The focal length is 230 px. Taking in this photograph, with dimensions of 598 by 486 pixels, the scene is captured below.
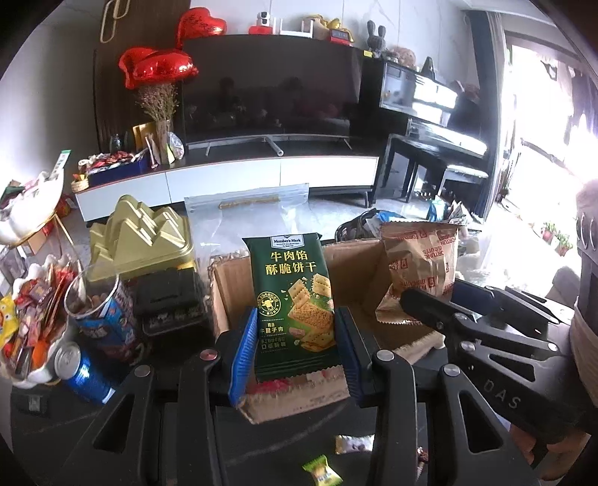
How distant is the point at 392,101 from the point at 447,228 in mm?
1638

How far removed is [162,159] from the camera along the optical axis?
107.4 centimetres

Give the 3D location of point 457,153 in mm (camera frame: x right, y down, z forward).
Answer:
(1317, -823, 1397)

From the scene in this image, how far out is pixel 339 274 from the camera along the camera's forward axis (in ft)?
1.011

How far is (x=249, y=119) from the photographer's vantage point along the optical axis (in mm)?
1258

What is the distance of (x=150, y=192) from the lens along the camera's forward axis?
1044 millimetres

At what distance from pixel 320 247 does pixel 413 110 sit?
1.838m

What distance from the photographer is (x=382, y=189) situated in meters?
1.903

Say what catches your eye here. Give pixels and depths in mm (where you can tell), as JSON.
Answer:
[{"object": "blue drink can", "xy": [84, 374]}, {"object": "clear plastic zip bag", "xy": [246, 213]}, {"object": "open brown cardboard box", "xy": [231, 283], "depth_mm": 258}, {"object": "gold ridged tin", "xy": [145, 235], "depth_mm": 297}]

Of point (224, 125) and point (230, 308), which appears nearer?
point (230, 308)

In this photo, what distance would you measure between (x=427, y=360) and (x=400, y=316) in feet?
0.814

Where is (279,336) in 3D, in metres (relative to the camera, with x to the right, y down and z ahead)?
(-0.009, 0.043, 0.114)

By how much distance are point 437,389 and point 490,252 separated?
436 millimetres

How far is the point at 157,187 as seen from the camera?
1047 mm

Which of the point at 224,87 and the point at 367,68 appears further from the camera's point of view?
the point at 367,68

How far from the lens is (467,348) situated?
70 mm

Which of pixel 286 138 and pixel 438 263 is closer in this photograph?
pixel 438 263

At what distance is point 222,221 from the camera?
352 millimetres
